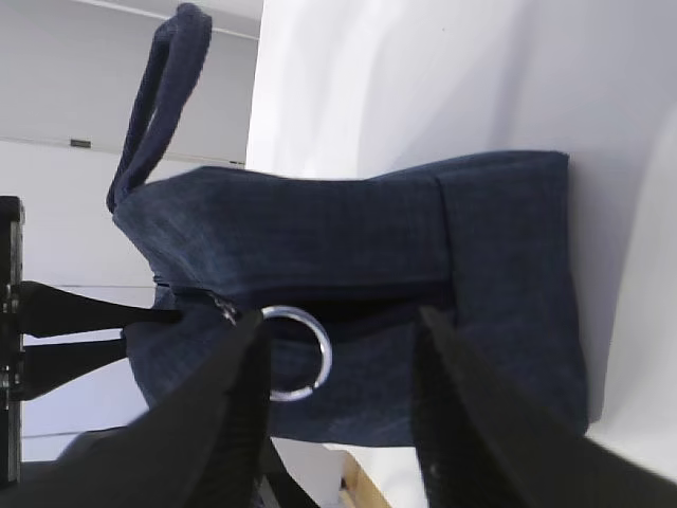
Euclidean distance to the looped navy handle from fingertips - 13.1 cm
left or right the bag near [461, 237] - right
fingertips to the bag near [461, 237] along approach axis - 7.3 cm
